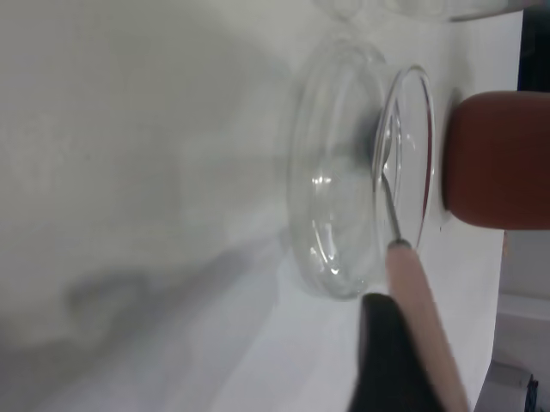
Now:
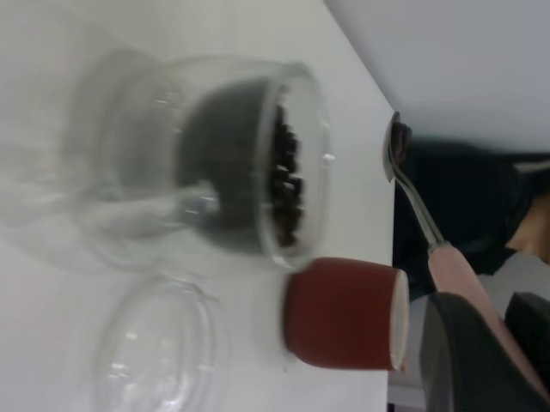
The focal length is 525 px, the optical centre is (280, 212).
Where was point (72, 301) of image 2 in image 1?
[261, 31]
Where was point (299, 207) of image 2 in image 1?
out of view
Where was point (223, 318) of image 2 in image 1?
[395, 138]
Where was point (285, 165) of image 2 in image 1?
out of view
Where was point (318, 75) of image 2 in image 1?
out of view
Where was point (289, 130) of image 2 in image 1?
out of view
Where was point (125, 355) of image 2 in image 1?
[312, 142]
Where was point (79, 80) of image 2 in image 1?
out of view
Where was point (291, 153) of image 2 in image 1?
out of view
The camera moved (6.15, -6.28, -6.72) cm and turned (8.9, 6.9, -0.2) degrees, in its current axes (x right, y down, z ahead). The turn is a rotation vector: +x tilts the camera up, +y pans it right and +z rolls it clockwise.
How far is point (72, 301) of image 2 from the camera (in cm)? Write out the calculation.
Same point in image 1: (261, 31)
Lens distortion: small
Without the rotation = (261, 31) rotated by (-8.9, -6.9, 0.2) degrees = (200, 117)
Parallax in y = 117 - 301 = -184 px
Pixels from centre = 117 - 212 = -95 px
Depth = (focal length · move down - pixels from centre · move ahead) / parallax = (525 · (-6.28) - (-95) · (-6.72)) / (-184) = (-3297 - 638.4) / (-184) = -3935.4 / (-184) = 21.4 cm
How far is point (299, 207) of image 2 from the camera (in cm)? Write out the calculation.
Same point in image 1: out of view, so can't triangulate
Estimated depth ≈ 24.3 cm
